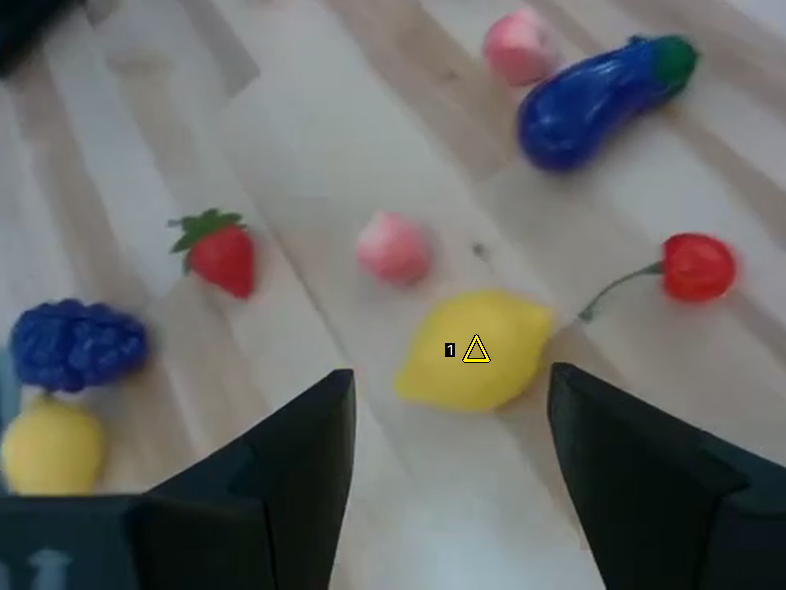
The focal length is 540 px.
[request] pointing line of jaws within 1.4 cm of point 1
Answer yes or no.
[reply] no
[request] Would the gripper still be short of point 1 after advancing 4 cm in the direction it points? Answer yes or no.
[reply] yes
